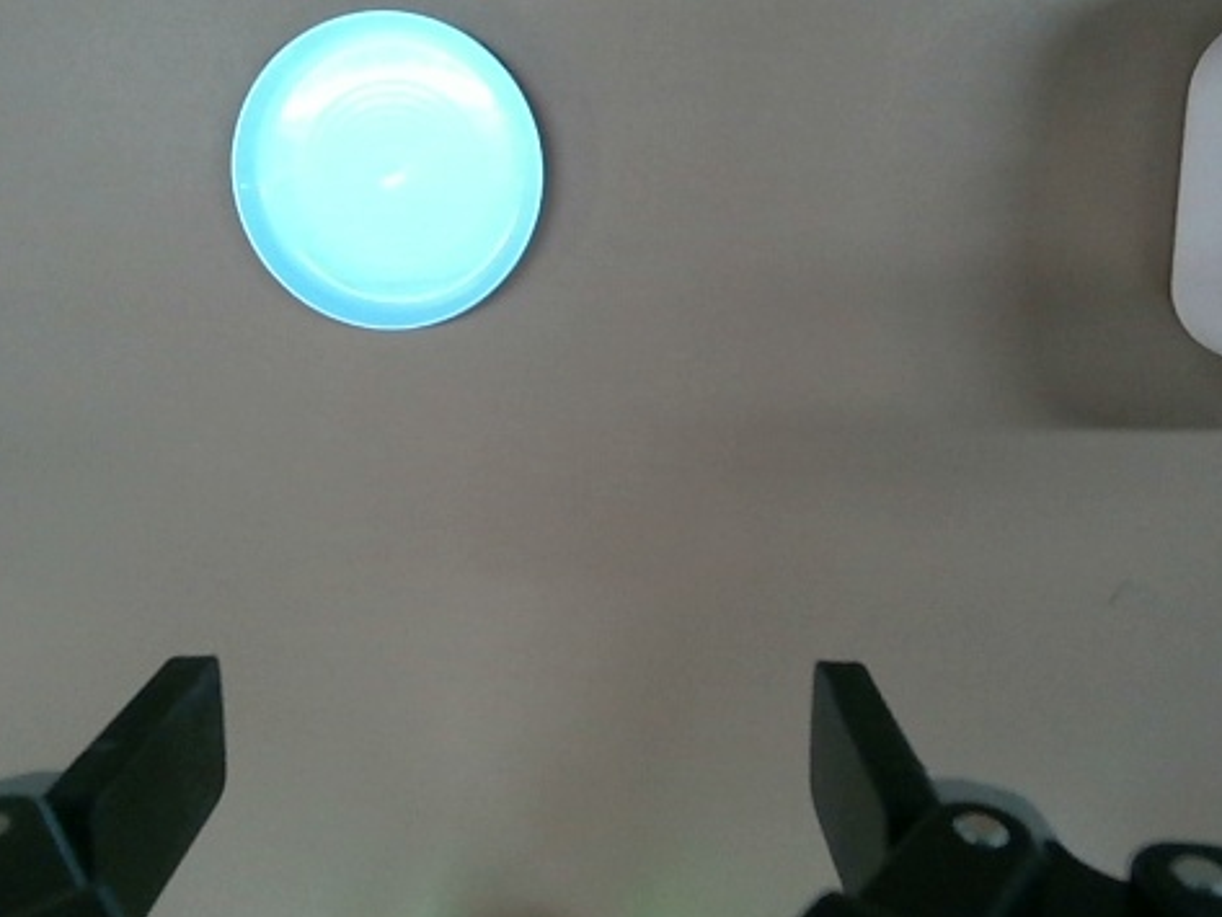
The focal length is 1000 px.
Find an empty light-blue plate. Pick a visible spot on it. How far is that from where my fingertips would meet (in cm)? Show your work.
Where the fingertips would meet: at (516, 717), depth ≈ 16.4 cm
Empty light-blue plate: at (388, 171), depth ≈ 60.2 cm
Forward = object depth − fingertip depth = 60.2 − 16.4 = 43.8 cm
Right of the fingertips ≈ -10.4 cm
Down from the fingertips ≈ -16.3 cm
Total distance = √(forward² + right² + down²) = √(43.8² + (-10.4)² + (-16.3)²) = 47.9 cm
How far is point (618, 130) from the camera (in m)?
0.595
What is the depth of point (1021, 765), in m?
0.657
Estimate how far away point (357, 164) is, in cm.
60.2
